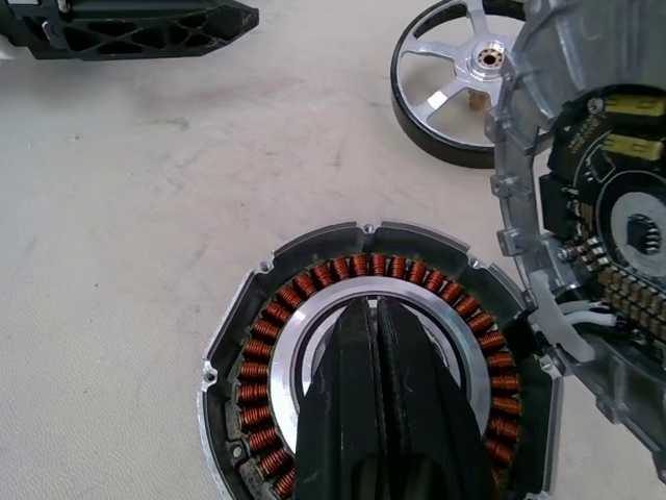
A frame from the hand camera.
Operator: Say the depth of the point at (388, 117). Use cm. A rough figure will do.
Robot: Depth: 19 centimetres.
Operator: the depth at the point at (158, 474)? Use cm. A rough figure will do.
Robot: I'd estimate 11 centimetres.
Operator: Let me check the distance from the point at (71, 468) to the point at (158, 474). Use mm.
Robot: Approximately 24 millimetres.
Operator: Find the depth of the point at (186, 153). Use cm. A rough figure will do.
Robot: I'd say 17 centimetres.
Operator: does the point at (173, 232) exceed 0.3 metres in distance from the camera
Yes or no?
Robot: No.
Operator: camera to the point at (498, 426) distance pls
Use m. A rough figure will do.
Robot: That's 0.10 metres.
